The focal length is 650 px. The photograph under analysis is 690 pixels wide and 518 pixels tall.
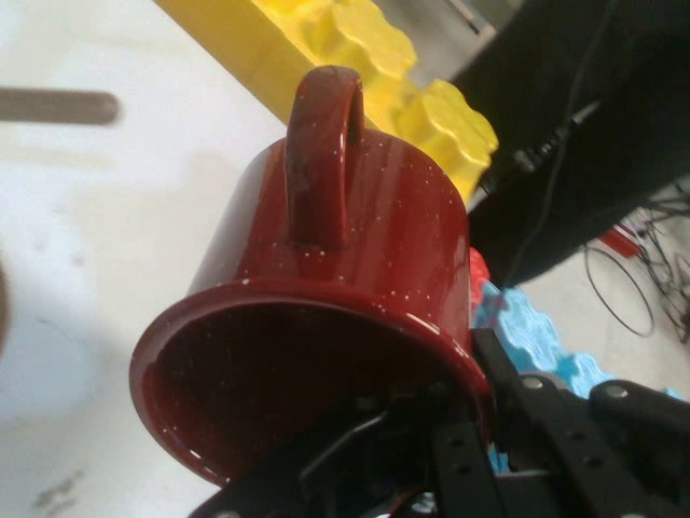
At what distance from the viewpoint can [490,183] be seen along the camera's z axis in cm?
99.6

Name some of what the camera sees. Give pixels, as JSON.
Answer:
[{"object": "red mug", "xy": [325, 313]}]

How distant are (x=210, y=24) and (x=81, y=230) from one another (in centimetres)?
49.4

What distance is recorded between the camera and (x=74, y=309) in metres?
0.324

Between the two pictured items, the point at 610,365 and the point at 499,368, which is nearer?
the point at 499,368

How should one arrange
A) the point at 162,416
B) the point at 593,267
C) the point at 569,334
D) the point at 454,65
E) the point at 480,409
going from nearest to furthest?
the point at 480,409 → the point at 162,416 → the point at 569,334 → the point at 593,267 → the point at 454,65

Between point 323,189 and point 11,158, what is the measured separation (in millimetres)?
276

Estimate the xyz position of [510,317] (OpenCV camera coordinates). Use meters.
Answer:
(0.238, 0.087, 0.947)

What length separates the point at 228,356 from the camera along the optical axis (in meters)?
0.196

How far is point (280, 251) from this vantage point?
0.465ft

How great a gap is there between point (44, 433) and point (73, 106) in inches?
7.90

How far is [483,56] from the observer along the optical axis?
2.988 feet

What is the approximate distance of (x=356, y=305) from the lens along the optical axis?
13.3 cm

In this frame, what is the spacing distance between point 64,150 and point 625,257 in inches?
85.50

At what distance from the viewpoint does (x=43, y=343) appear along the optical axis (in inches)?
12.03

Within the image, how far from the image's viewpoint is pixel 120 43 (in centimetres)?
44.6

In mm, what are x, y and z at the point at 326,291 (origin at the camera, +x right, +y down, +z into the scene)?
(-4, 7, 133)

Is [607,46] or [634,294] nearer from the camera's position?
[607,46]
